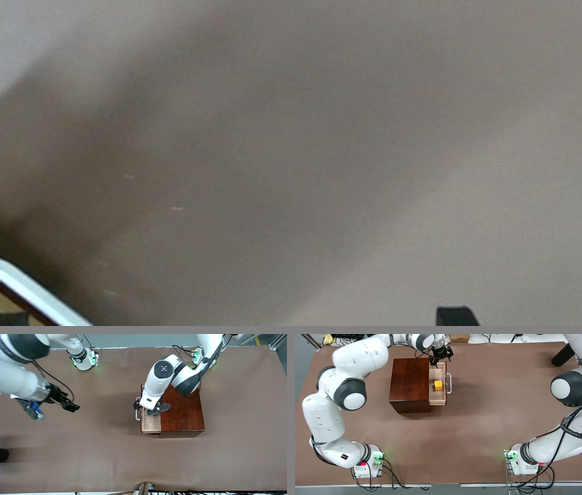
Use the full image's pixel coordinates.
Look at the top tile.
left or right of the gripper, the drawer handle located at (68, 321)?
left
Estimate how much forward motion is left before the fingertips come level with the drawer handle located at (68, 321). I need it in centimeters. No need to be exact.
about 33 cm
